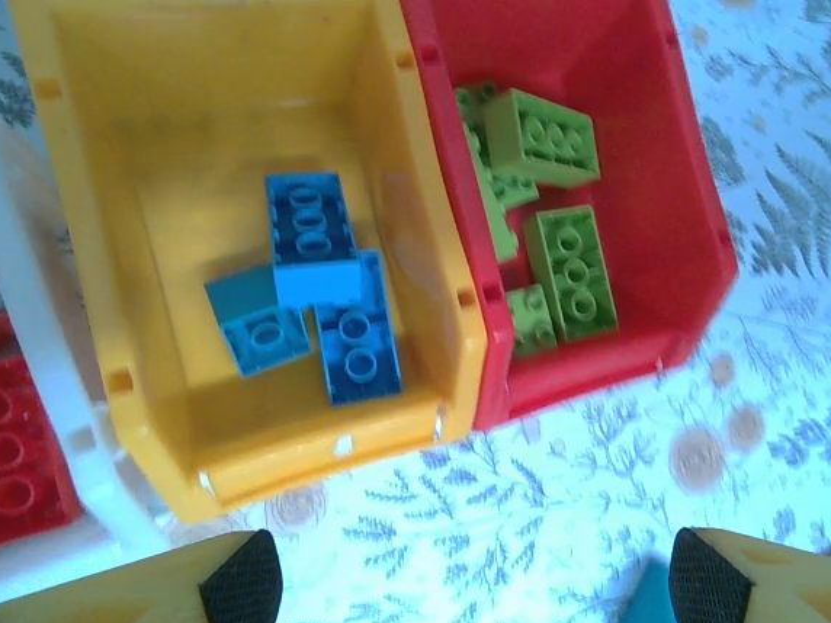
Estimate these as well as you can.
**Keeping the gripper fixed, which way in the image must the yellow-orange bin at pixel column 140, row 87 be moved to line up with it: left or right?
[A] left [B] right**
[B] right

**In relation to the red bin at pixel column 634, row 58, is the yellow-orange bin at pixel column 140, row 87 right or left in the image?
[A] left [B] right**
[A] left

**Is a 13 inches forward movement of the gripper going to overshoot the yellow-orange bin at pixel column 140, row 87 with the fingertips?
[A] No [B] Yes**
[B] Yes

